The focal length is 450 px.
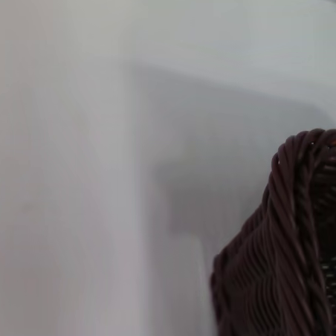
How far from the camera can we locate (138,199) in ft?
0.972

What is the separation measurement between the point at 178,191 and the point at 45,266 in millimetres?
104

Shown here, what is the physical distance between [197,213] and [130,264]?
6.4 cm

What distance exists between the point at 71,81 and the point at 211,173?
11.8 centimetres

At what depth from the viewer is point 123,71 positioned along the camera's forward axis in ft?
1.077

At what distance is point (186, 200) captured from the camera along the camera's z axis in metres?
0.315

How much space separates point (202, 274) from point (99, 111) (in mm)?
129

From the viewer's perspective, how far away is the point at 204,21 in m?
0.392

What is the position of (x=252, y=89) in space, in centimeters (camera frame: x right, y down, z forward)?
(7.4, -6.8, 39.2)

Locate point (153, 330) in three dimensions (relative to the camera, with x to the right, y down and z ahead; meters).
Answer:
(-0.009, 0.097, 0.270)

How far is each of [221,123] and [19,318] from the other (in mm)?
204

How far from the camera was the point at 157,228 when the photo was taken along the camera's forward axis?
0.296 metres

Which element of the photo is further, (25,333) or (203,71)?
(203,71)

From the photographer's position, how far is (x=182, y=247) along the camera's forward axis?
0.301 metres

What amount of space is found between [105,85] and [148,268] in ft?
0.421

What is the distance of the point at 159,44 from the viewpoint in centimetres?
35.5

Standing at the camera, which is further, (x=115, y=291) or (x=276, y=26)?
(x=276, y=26)

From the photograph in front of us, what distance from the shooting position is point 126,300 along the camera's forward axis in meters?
0.268

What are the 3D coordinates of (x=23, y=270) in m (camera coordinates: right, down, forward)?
(-0.077, 0.055, 0.246)

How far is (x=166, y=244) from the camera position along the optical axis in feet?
0.969
